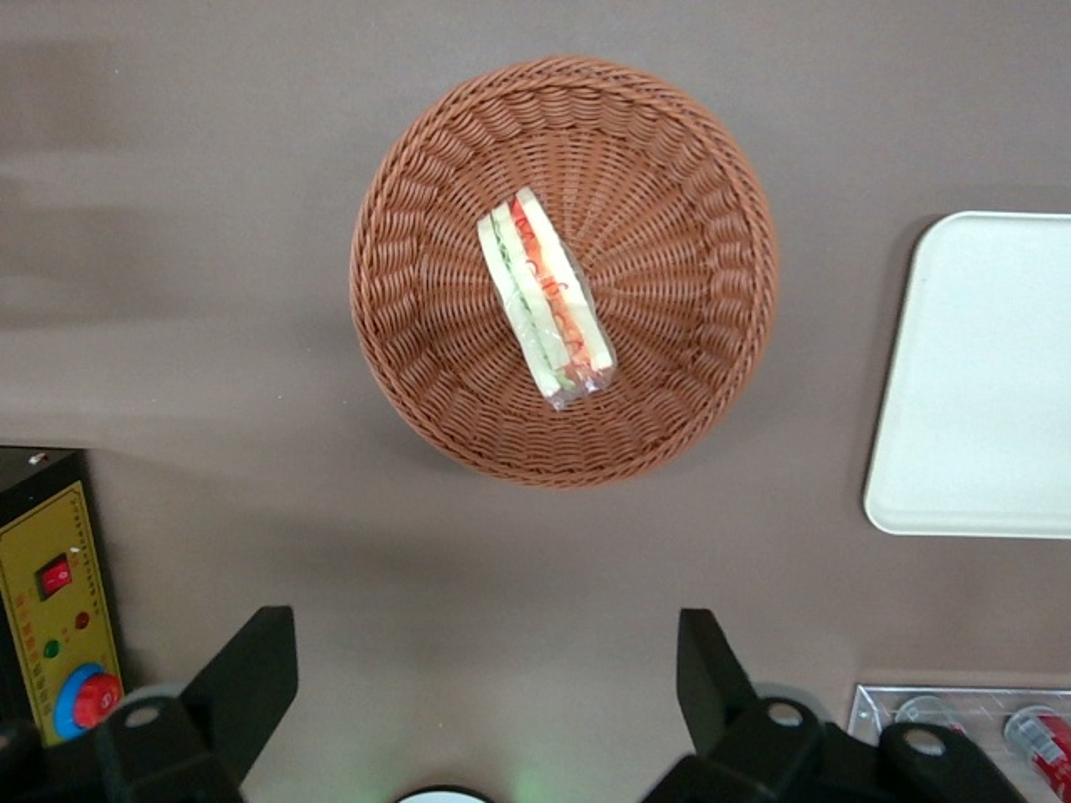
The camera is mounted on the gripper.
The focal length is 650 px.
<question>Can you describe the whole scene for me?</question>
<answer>A round brown wicker basket holding a wrapped sandwich sits on a grey surface, with a white tray to its right. At the lower left is a black box with a yellow panel and a red button, and at the lower right is a clear container with cans in it. Two black gripper fingers reach in from the bottom of the view.</answer>
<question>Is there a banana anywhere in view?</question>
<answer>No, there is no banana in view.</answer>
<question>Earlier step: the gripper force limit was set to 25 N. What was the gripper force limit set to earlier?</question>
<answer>25 N</answer>
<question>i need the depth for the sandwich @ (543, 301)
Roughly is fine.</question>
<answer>Approximately 40 cm</answer>
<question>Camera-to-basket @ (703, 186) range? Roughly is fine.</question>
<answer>Approximately 45 cm</answer>
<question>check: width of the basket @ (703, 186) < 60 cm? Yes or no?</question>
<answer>Yes</answer>
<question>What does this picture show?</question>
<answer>A robot gripper's camera looks down at a wrapped sandwich in a round woven basket on a grey surface.</answer>
